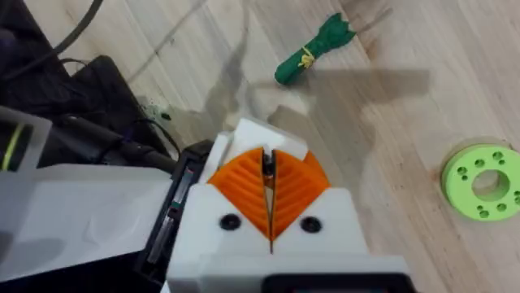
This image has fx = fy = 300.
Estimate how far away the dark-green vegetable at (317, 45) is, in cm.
32.3
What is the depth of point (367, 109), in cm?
35.7
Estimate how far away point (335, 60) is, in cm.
35.3
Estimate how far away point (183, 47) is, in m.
0.381
